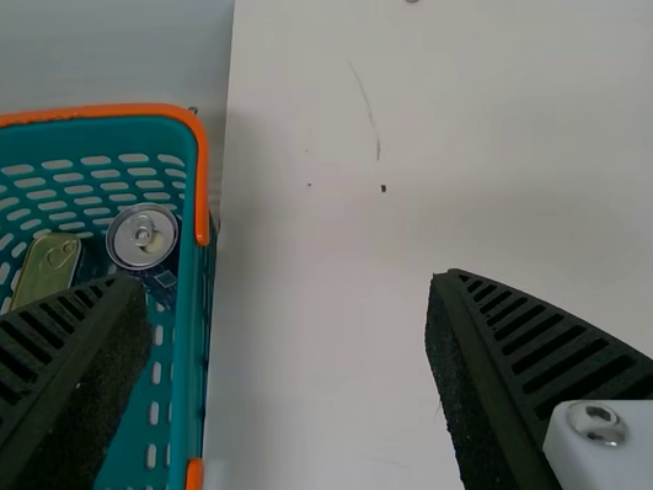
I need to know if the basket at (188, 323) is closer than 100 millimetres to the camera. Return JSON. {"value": false}
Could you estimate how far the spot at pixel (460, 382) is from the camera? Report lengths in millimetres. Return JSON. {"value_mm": 94}
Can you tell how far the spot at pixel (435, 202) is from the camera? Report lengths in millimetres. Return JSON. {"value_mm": 367}
